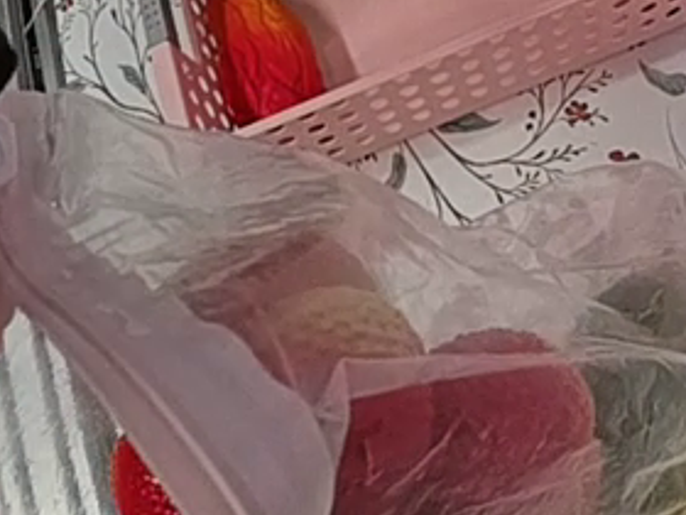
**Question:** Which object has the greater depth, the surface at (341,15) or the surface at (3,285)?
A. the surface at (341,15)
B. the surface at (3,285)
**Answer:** A

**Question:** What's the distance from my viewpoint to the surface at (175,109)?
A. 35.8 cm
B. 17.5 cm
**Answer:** A

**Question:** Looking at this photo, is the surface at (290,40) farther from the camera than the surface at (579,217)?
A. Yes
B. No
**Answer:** A

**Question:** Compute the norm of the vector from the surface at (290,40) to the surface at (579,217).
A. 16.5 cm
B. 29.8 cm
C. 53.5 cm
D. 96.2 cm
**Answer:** A

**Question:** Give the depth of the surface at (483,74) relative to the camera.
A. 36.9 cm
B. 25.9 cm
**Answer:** A

